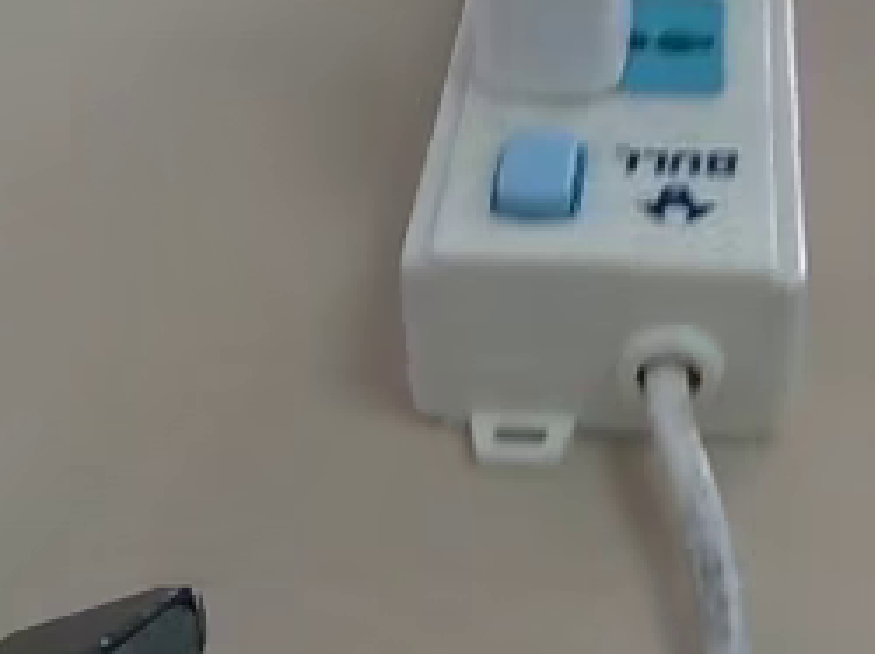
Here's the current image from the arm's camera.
the blue switch located at (544,162) depth from viewpoint - 20.5 cm
the power strip located at (600,236) depth from viewpoint - 19.8 cm
estimated 3D distance, the blue switch located at (544,162) to the power strip located at (600,236) - 1.6 cm
width of the blue switch located at (544,162) - 1.3 cm
